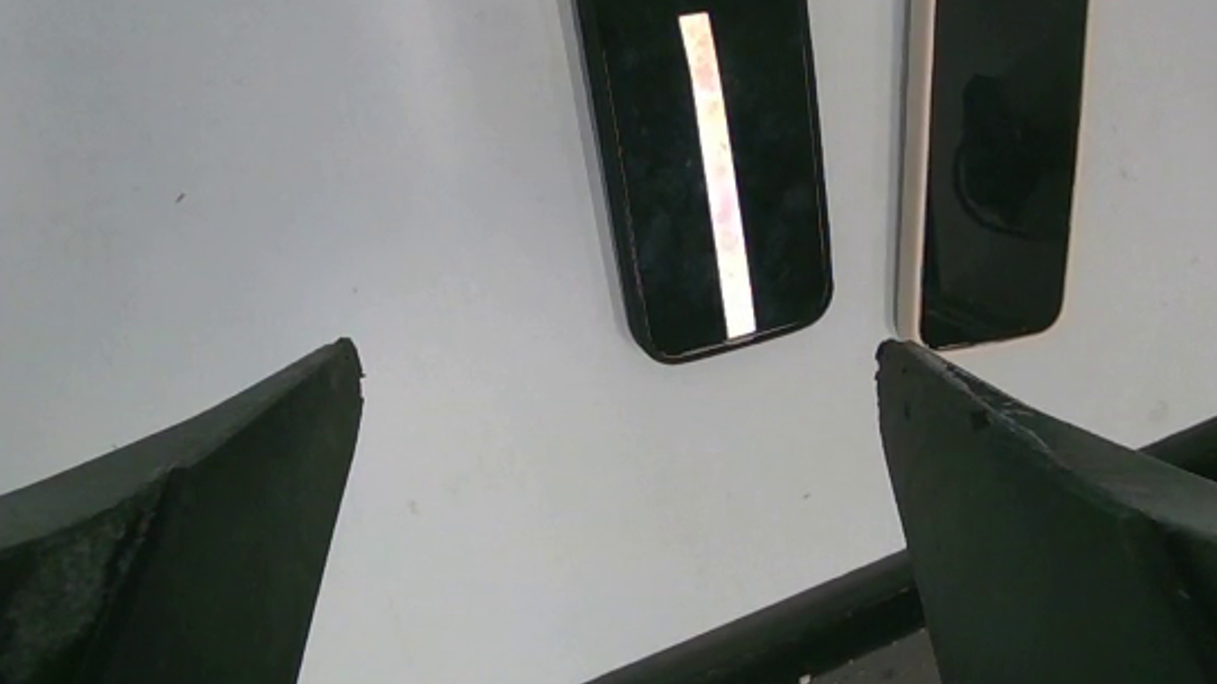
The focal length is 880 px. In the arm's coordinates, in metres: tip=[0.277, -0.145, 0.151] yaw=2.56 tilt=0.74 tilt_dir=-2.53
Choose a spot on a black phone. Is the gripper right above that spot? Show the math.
Black phone: pixel (997, 147)
Going straight down, the gripper lands at: (479, 234)
Offset right in the image ≈ 0.192 m
Offset up in the image ≈ 0.022 m
Image right, in the arm's axes = (cos(yaw), sin(yaw)) = (cos(2.56), sin(2.56)) = (-0.836, 0.549)
Image up, in the arm's axes = (-sin(yaw), cos(yaw)) = (-0.549, -0.836)
Move = offset right · image right + offset up · image up = 0.192 · (-0.836, 0.549) + 0.022 · (-0.549, -0.836) = (-0.173, 0.087) m
Target = tip + move = (0.277, -0.145) + (-0.173, 0.087) = (0.104, -0.058) m
Length of the move = √((-0.173)² + 0.087²) = 0.194 m
Lined up (within 0.02 m)? 0.194 ≥ 0.02, so no
